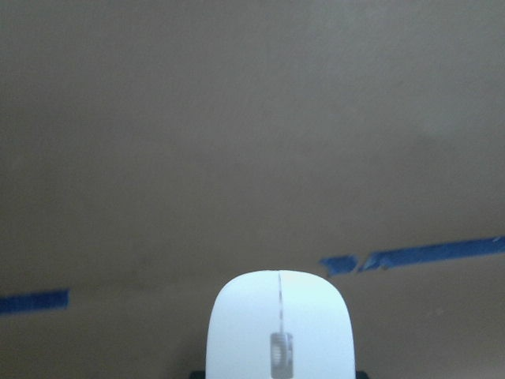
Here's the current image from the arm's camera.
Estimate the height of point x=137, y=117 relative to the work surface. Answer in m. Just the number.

0.000

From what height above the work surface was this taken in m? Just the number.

0.213

